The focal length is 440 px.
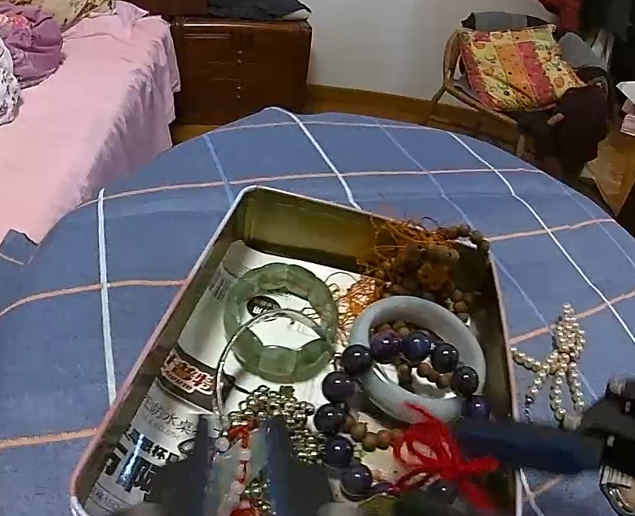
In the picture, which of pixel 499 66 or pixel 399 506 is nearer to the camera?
pixel 399 506

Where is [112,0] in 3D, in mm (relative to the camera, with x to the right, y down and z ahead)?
(-683, -977, 1292)

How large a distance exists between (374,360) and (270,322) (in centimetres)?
6.5

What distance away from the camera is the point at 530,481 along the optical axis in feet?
0.607

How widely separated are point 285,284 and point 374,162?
183 mm

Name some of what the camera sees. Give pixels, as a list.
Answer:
- green bangle (281, 319)

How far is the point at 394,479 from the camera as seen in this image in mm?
172

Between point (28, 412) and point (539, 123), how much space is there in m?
1.452

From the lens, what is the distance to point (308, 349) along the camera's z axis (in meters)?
0.200

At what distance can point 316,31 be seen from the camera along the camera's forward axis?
1917 mm

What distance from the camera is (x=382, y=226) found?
24.6cm

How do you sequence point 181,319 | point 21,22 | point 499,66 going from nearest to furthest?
1. point 181,319
2. point 21,22
3. point 499,66

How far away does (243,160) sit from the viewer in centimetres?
34.0

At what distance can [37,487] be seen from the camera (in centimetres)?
13.1

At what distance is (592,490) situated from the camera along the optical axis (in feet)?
0.605

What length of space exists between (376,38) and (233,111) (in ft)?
2.809

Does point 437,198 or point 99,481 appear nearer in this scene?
point 99,481

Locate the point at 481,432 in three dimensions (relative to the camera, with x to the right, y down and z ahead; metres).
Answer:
(0.060, 0.058, 0.140)
